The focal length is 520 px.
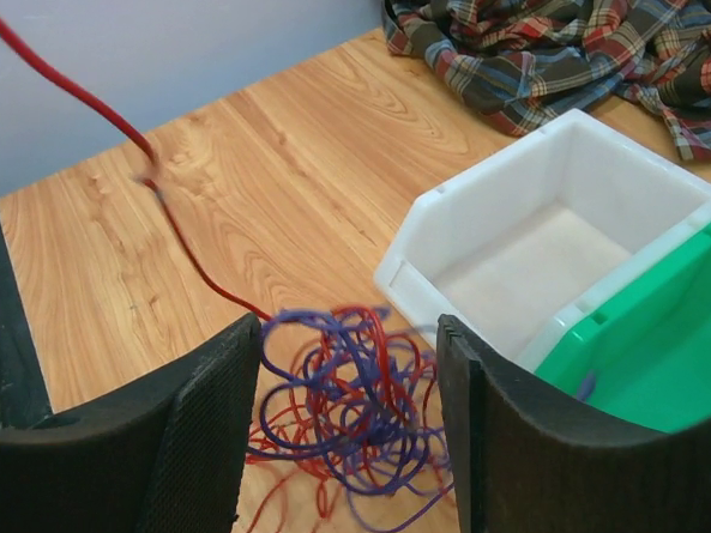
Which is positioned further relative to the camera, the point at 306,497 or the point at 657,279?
the point at 306,497

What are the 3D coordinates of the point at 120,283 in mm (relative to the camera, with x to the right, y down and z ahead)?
(-185, 13, 411)

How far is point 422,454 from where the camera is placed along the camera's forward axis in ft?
0.970

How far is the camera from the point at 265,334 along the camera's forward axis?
1.173 ft

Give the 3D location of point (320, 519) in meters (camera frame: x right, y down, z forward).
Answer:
(-0.019, 0.139, 0.285)

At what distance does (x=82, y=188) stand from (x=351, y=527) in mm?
397

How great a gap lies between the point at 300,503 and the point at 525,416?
9.84 inches

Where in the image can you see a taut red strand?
[59, 83]

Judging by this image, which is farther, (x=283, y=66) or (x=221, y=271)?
(x=283, y=66)

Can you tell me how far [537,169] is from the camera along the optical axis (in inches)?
14.08

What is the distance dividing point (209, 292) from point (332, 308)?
9.8 centimetres

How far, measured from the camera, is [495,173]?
0.330 metres

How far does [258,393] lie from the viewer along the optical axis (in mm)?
337

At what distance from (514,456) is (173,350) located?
13.12 inches

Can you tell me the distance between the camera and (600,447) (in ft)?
0.147

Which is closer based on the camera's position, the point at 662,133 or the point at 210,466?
the point at 210,466

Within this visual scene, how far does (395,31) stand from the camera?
1.836ft

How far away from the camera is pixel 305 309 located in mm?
371
